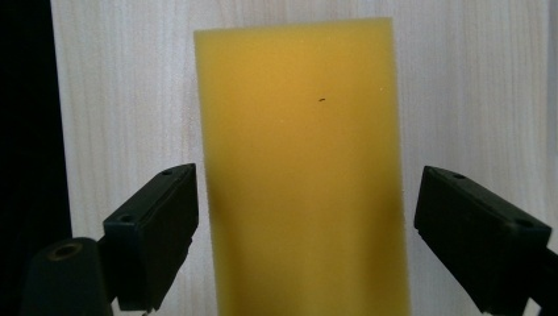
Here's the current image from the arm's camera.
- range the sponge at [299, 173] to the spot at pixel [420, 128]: 3.4 inches
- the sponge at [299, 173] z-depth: 3.1 inches
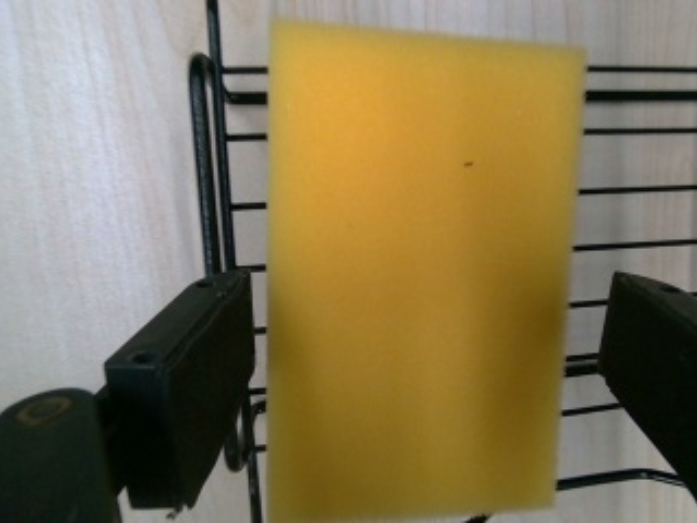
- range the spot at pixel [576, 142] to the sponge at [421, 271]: 1.8 inches
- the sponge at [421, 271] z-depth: 4.1 inches
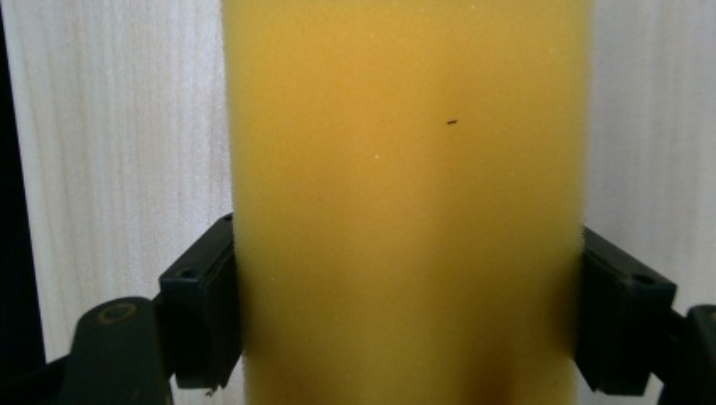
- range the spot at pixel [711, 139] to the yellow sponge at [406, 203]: 4.5 inches
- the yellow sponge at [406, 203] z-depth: 2.4 inches
